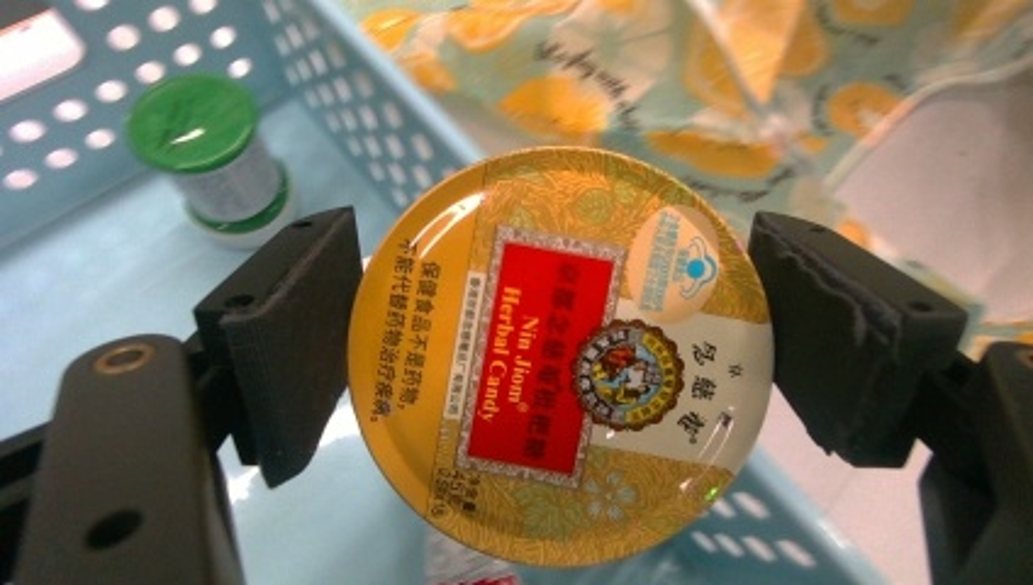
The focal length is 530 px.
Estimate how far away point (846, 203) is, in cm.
24.8
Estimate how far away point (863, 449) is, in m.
0.069
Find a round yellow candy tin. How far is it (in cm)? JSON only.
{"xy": [561, 357], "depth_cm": 7.5}
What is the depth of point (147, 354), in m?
0.065
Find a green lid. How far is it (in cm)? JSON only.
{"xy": [191, 125], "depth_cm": 16.4}
